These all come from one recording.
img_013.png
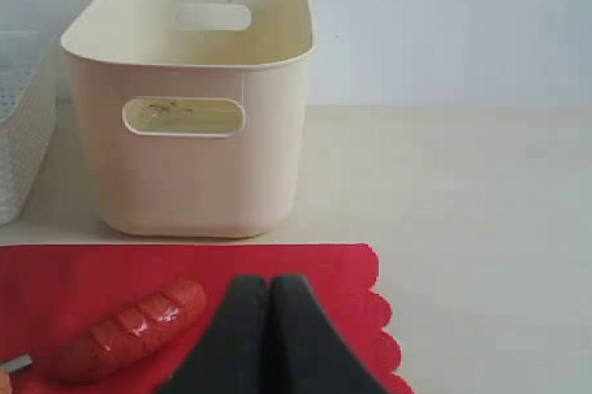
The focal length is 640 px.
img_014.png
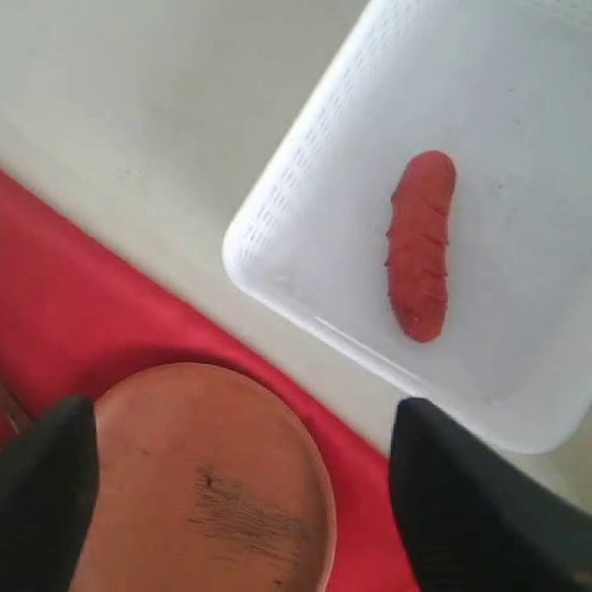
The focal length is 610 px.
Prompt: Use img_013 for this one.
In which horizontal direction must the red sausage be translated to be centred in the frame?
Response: Right.

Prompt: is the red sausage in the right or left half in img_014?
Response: Right.

